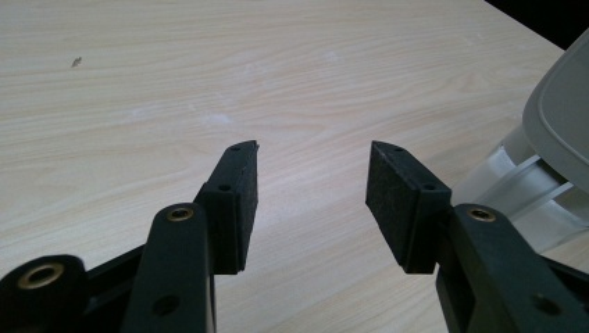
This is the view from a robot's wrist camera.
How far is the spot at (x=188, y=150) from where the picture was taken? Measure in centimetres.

It's about 23.8 centimetres away.

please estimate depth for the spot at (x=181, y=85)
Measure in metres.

The camera is 0.282 metres from the spot at (x=181, y=85).

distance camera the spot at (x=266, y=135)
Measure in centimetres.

Roughly 26.2 centimetres.

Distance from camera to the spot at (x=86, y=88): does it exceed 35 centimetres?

no

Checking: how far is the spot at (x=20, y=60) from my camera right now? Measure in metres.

It's roughly 0.264 metres from the lens.

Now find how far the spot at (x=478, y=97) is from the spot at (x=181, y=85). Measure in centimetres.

Straight line: 33.9 centimetres.

